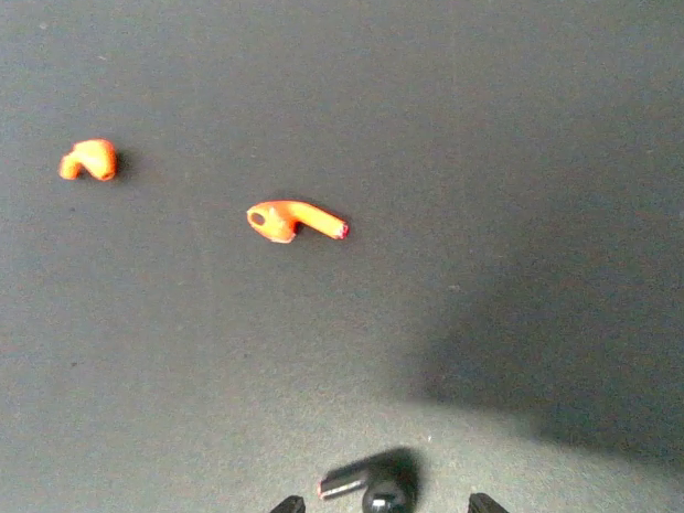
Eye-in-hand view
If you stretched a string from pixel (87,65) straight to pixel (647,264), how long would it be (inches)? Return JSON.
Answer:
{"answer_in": 10}
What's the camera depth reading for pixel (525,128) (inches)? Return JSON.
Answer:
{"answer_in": 5}
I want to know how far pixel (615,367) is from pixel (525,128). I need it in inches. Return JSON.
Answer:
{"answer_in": 3}
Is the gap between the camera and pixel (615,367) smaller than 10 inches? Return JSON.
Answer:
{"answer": true}
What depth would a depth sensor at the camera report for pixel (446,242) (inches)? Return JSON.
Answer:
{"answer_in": 6}
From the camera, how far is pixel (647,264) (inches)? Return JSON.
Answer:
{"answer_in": 5}
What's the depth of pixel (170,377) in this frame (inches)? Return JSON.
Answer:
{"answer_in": 7}
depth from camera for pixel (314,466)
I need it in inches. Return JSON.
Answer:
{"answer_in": 6}
